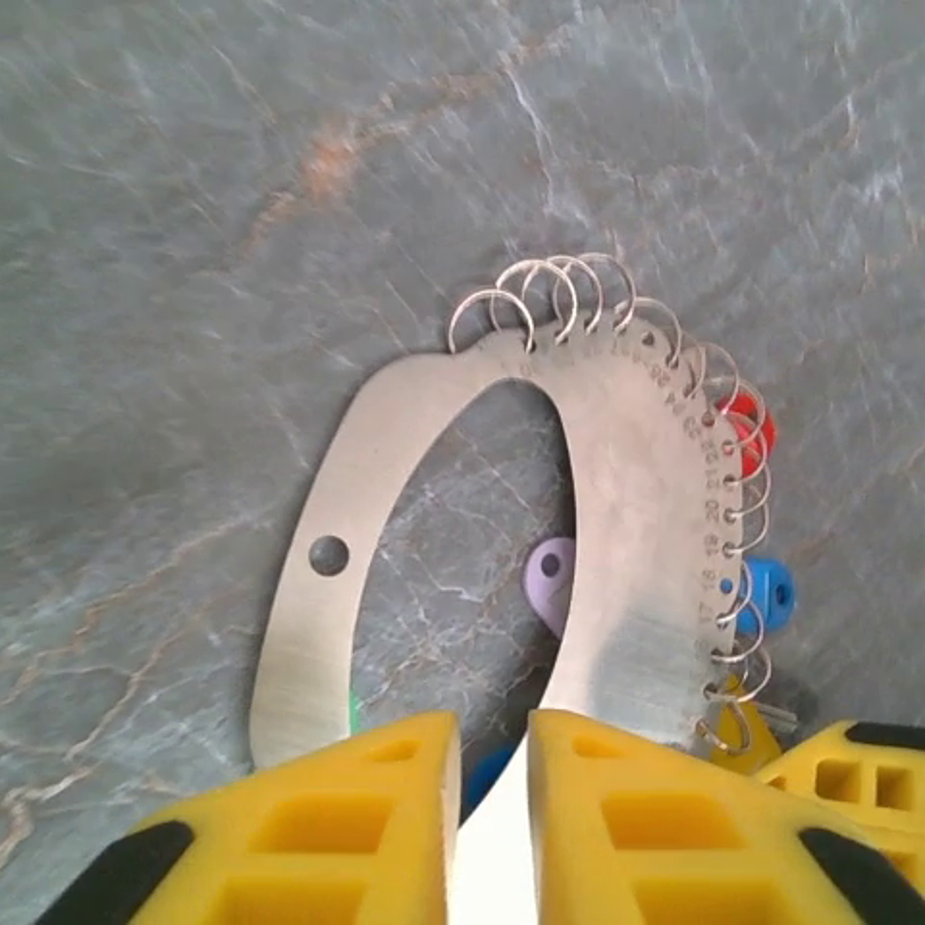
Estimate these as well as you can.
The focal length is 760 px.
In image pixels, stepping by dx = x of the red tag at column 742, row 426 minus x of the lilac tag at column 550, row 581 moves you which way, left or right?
right
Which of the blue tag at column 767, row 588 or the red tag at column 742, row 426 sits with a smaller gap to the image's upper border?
the red tag
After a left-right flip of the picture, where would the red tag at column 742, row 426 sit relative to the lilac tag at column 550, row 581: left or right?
left
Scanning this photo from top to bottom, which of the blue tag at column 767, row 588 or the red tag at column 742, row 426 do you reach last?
the blue tag
